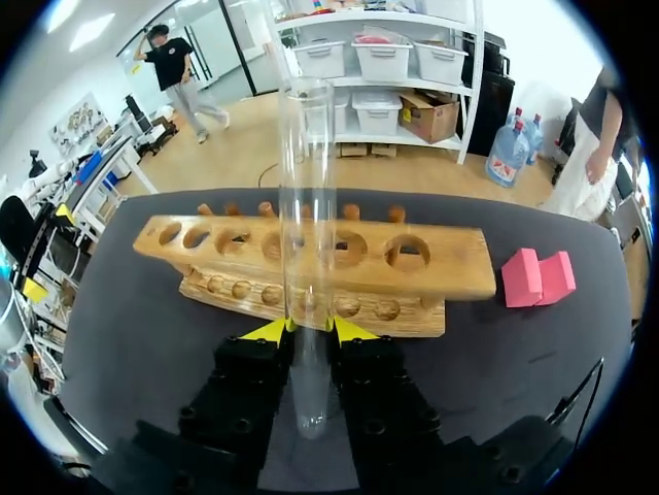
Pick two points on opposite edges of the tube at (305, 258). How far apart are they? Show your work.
Physical size ≈ 2.2 cm
Edge pixels: (282, 258), (333, 258)
Size in the image = 333 − 282 = 51 px
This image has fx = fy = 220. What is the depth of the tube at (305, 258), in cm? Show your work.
Depth = focal length × physical size / size in the image = 220 × 2.2 / 51 = 9.5 cm
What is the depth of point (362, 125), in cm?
123.0
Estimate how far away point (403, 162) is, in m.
1.33
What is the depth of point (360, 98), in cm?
116.3
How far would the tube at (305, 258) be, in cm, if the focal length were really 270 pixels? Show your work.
Depth = focal length × physical size / size in the image = 270 × 2.2 / 51 = 11.6 cm
